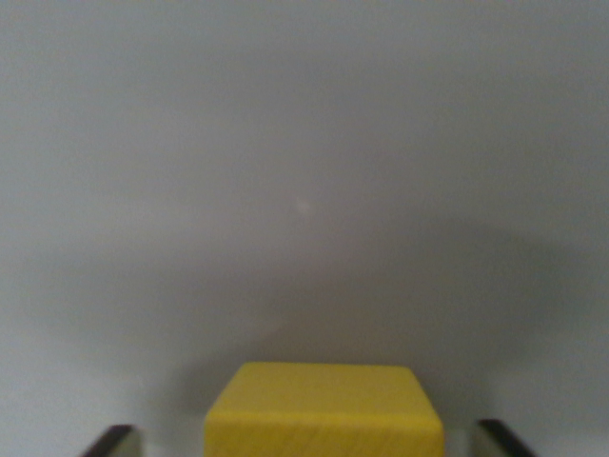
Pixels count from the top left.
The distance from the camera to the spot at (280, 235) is six inches.
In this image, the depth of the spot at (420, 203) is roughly six inches.
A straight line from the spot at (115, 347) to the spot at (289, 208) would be two inches long.
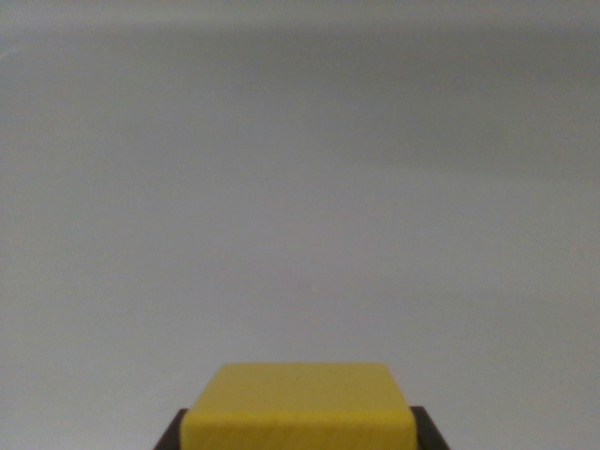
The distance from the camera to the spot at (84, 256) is sixteen inches.
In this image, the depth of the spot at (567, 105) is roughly fifteen inches.
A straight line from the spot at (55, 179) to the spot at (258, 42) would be seven inches long.
